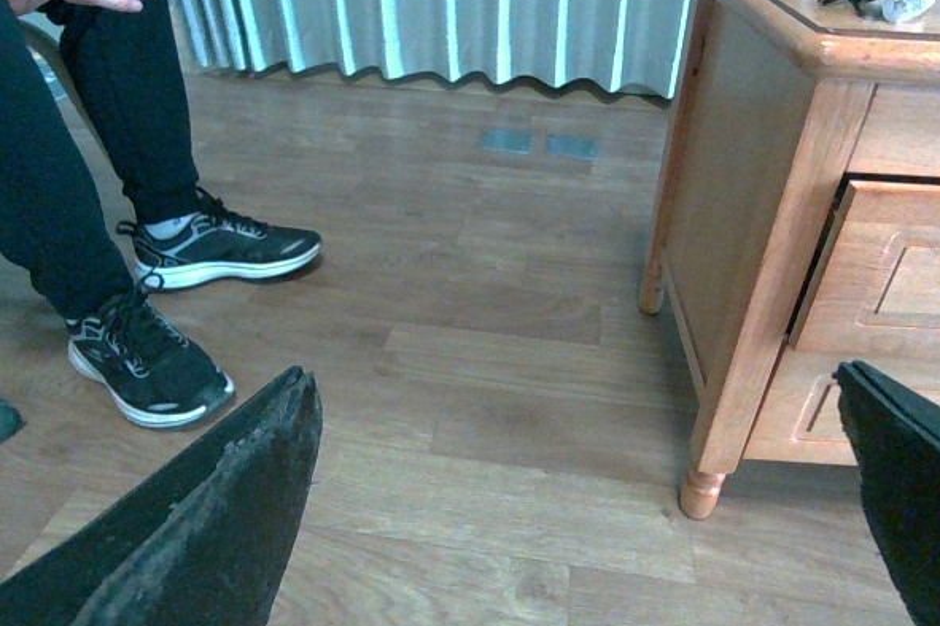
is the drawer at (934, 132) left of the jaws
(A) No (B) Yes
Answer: A
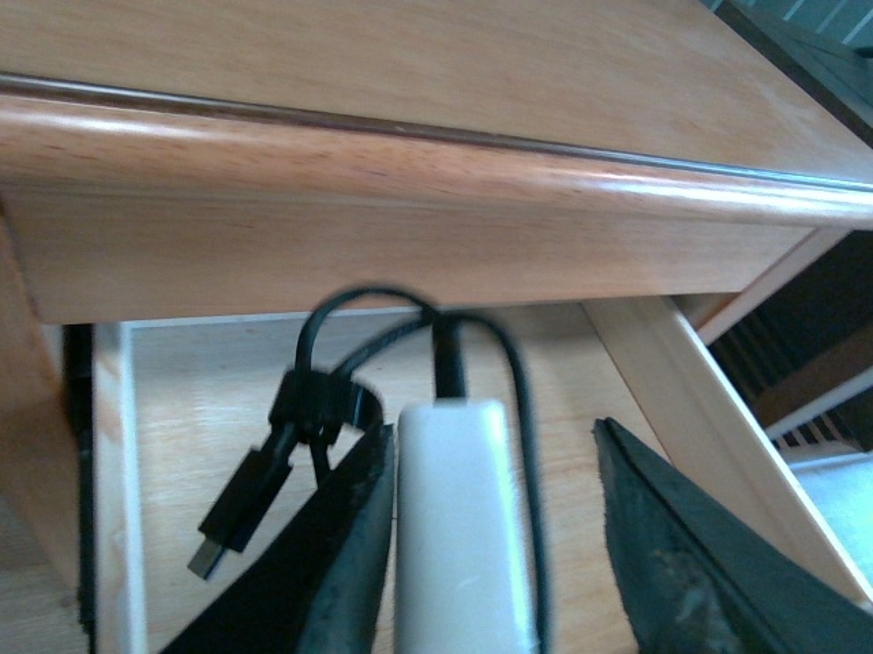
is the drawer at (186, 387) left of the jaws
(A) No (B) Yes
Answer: B
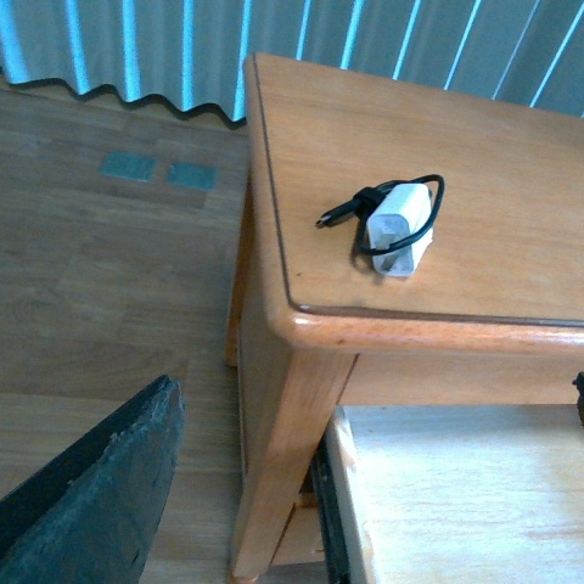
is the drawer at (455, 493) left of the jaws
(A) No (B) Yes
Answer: A
